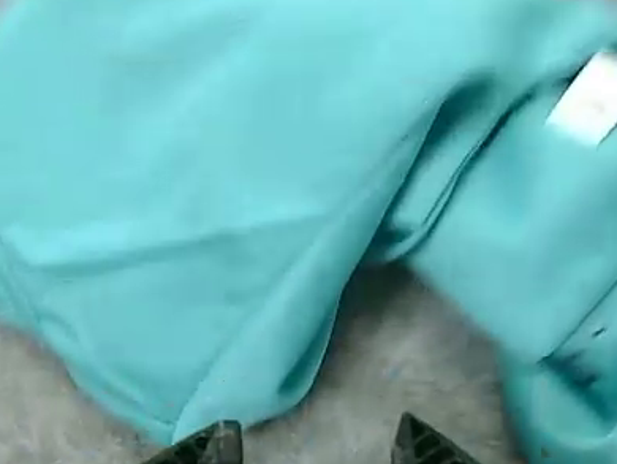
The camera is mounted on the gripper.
3D dist the spot at pixel 189,363 to the spot at pixel 19,151 (cm): 6.7
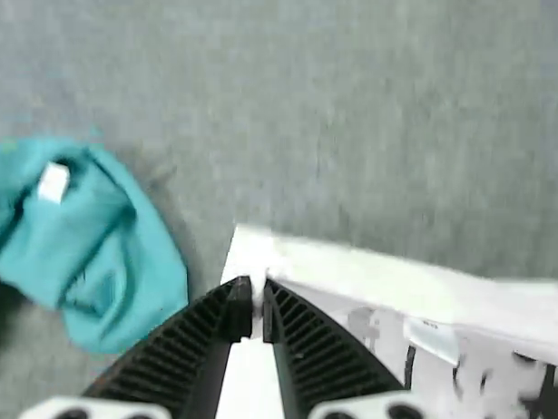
3D dist the spot at pixel 8,183 to the crumpled teal shirt at pixel 73,236 (cm): 4.1
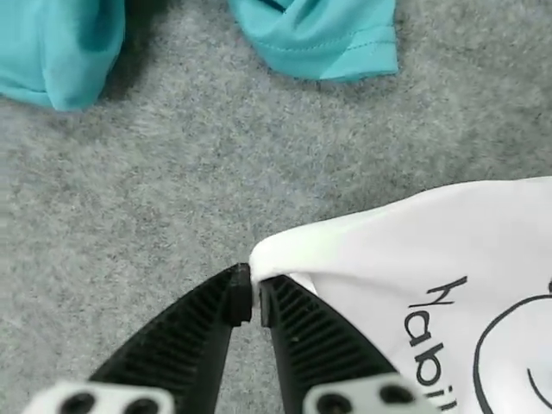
3D dist the spot at pixel 350,129 to the teal shirt at pixel 319,34 (cm): 4.4
